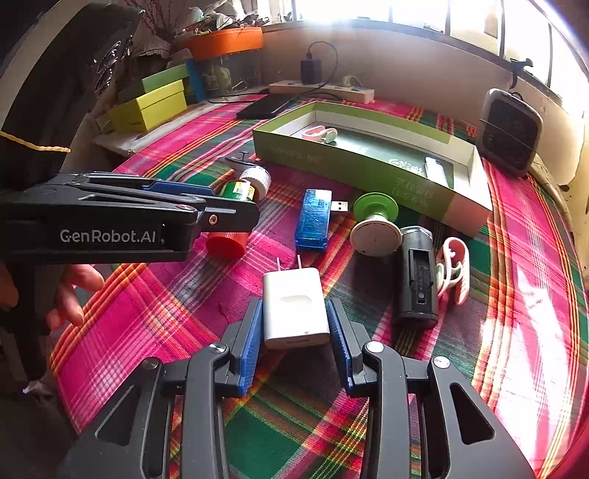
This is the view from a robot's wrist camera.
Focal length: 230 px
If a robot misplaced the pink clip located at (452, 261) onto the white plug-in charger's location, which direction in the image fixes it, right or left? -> right
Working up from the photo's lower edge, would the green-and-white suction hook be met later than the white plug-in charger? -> yes
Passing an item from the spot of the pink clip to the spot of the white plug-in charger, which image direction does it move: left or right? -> left
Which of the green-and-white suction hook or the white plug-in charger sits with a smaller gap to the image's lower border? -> the white plug-in charger
